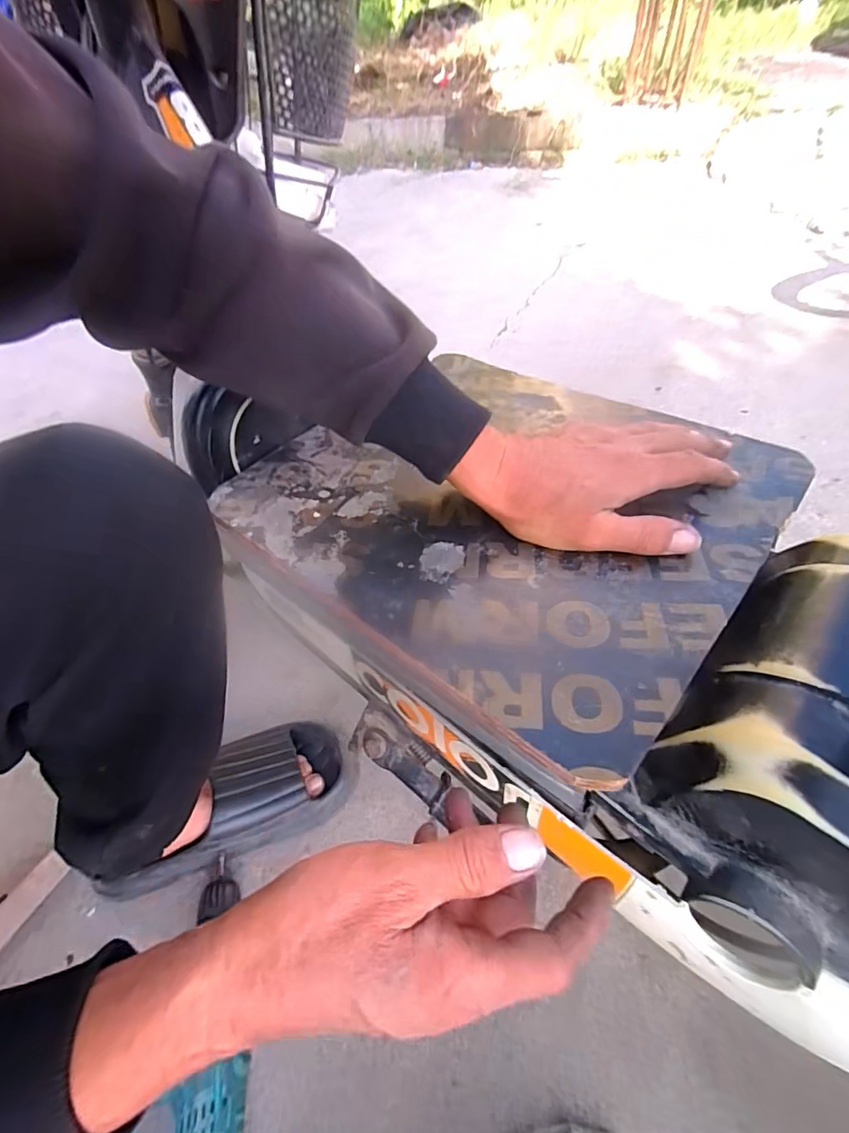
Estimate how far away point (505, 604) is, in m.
0.356
